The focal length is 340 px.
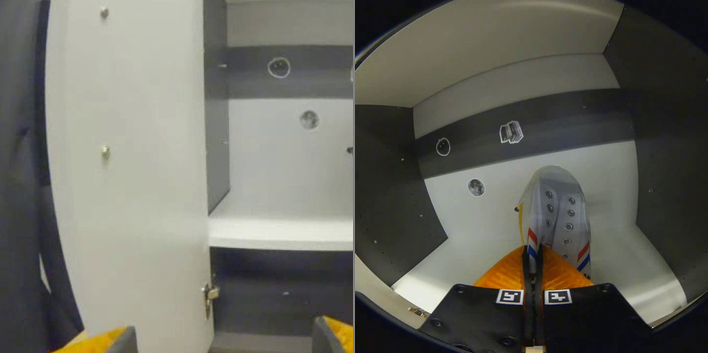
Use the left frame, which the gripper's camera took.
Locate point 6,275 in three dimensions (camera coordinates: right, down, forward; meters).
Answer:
(-0.552, 0.358, 0.935)

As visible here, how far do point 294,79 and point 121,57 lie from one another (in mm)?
434

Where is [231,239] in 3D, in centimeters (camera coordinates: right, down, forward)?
(6.8, 9.2, 41.2)

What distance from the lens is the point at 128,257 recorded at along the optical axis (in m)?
0.249

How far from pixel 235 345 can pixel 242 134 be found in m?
0.425

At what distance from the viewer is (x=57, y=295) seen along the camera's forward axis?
964 mm

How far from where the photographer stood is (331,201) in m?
0.555

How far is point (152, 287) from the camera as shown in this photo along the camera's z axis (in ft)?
0.941

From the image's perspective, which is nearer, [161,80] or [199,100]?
[161,80]

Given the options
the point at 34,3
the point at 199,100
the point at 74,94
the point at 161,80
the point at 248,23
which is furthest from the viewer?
the point at 34,3

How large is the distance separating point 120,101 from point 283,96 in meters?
0.434

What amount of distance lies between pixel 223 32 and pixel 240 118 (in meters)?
0.187

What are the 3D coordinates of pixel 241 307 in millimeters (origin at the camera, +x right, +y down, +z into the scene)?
(112, 272, 561)

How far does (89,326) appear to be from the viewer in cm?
20.0

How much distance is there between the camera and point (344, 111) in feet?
1.770

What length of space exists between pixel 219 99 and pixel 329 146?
0.229 metres

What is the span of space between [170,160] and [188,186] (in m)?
0.060

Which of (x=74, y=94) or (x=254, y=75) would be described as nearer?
(x=74, y=94)

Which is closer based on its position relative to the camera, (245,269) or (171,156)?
(171,156)

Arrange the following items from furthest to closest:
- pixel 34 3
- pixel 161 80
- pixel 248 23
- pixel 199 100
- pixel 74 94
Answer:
pixel 34 3, pixel 248 23, pixel 199 100, pixel 161 80, pixel 74 94

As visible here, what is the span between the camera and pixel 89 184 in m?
0.202

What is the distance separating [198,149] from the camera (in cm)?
39.5

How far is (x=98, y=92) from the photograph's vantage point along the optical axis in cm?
20.4
